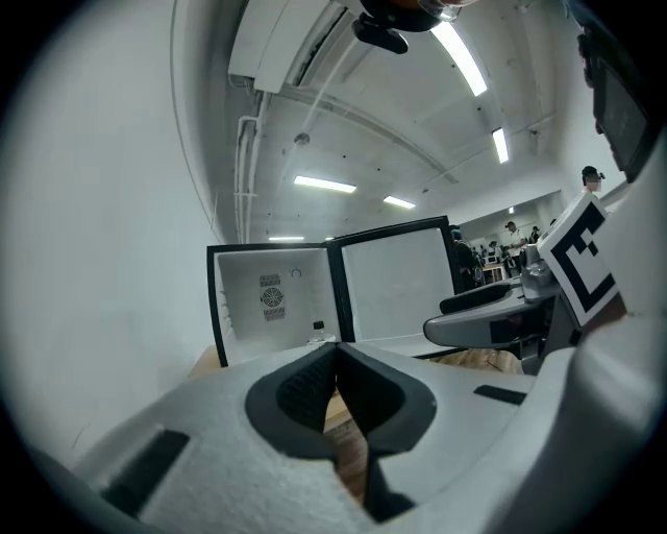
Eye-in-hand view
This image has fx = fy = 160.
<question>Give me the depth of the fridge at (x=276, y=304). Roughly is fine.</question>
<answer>0.6 metres</answer>
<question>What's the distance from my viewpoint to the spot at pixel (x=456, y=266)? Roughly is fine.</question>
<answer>0.4 metres</answer>
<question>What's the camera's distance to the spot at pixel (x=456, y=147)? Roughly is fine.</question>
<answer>2.4 metres</answer>
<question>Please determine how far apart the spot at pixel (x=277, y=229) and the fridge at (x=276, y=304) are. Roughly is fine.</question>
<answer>5.0 metres</answer>
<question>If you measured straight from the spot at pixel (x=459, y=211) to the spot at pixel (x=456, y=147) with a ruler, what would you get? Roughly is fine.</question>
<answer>2.3 metres</answer>
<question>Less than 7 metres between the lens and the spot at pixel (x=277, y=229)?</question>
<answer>Yes</answer>
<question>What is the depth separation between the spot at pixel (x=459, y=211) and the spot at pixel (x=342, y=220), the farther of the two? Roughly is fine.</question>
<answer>1.6 metres</answer>
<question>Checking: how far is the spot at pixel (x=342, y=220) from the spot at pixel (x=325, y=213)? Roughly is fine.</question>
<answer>0.8 metres</answer>
